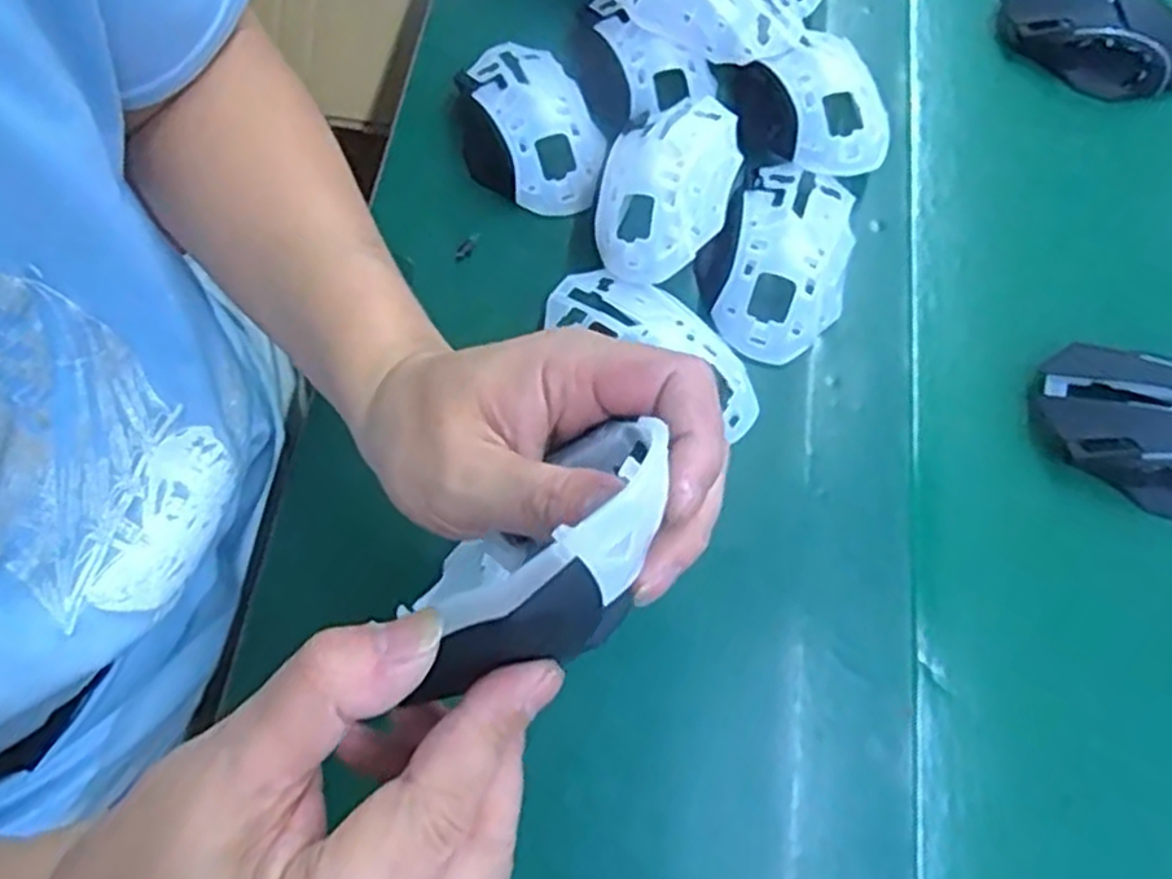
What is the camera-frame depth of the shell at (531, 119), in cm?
49.2
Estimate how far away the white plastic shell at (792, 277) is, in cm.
45.0
